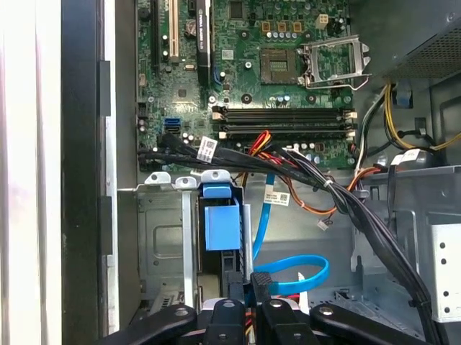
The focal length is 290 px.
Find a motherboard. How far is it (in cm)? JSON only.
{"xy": [231, 71], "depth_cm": 32.2}
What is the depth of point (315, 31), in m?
0.33
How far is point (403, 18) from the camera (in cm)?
25.7
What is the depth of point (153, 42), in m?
0.31
